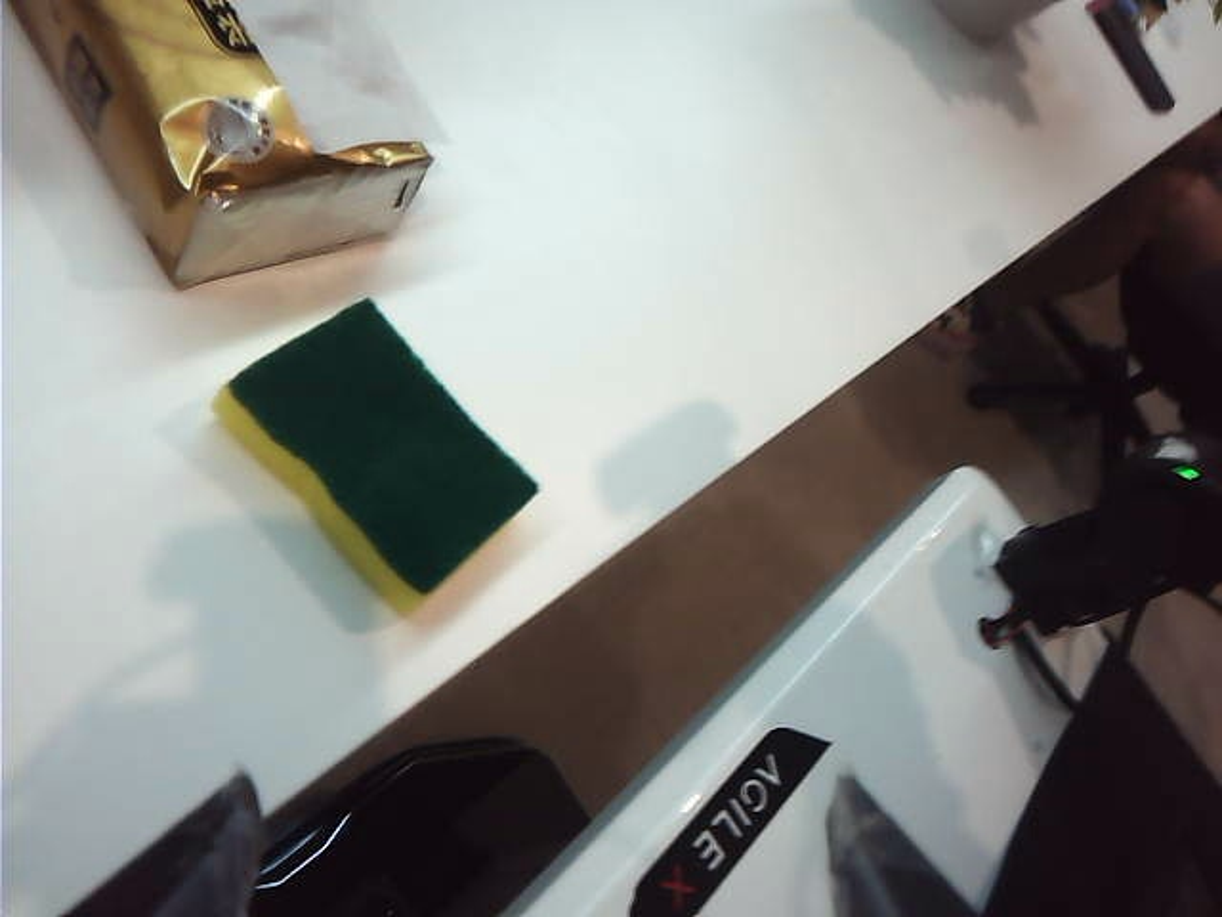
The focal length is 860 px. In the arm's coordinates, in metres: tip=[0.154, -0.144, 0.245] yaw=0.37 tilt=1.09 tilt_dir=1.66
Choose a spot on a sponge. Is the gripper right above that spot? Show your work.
Sponge: at (340, 409)
Going straight down, the gripper lands at: (237, 894)
Gap right in the picture ~ -0.005 m, ignoring height (the point only appears right of the landing spot because of the viewpoint)
Gap up in the picture ~ 0.158 m
Picture right, in the arm's axes = (cos(yaw), sin(yaw)) = (cos(0.37), sin(0.37)) = (0.932, 0.362)
Picture up, in the arm's axes = (-sin(yaw), cos(yaw)) = (-0.362, 0.932)
Move = gap right * picture right + gap up * picture up = -0.005 * (0.932, 0.362) + 0.158 * (-0.362, 0.932) = (-0.062, 0.145) m
Goal = tip + move = (0.154, -0.144) + (-0.062, 0.145) = (0.092, 0.001) m
Length of the move = sqrt((-0.062)**2 + 0.145**2) = 0.158 m
Lined up (within 0.02 m)? 0.158 >= 0.02, so no
